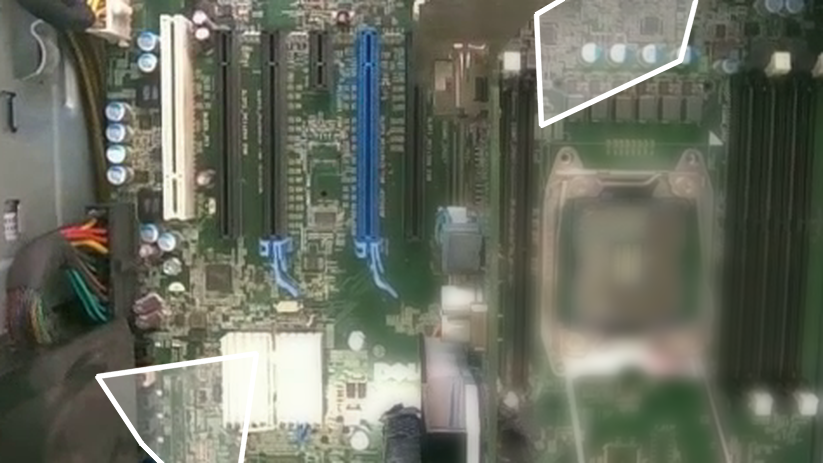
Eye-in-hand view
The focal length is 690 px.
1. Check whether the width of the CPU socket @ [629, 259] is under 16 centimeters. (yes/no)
yes
